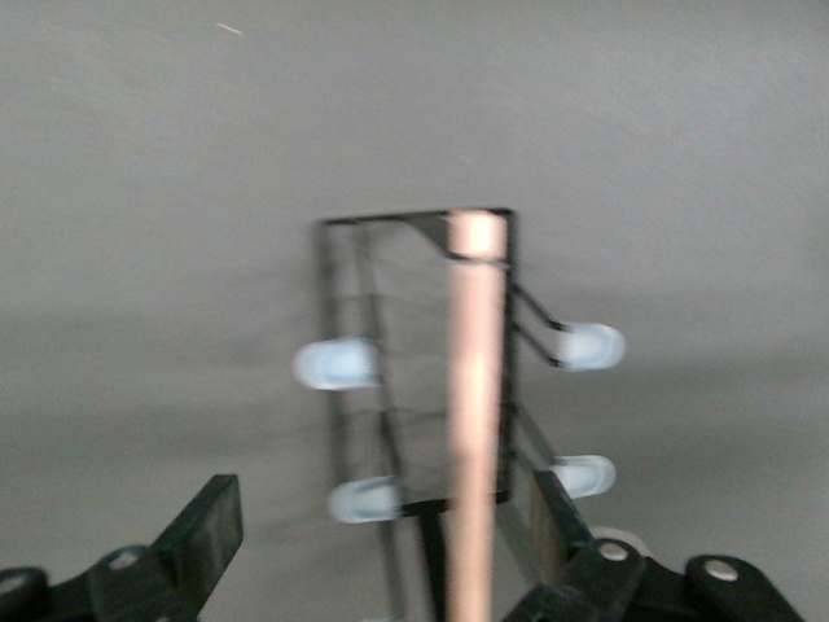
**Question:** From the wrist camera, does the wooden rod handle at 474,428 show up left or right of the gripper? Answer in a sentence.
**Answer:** Pretty sure it's right.

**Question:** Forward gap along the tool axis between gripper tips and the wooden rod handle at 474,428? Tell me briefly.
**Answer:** About 1.7 inches.

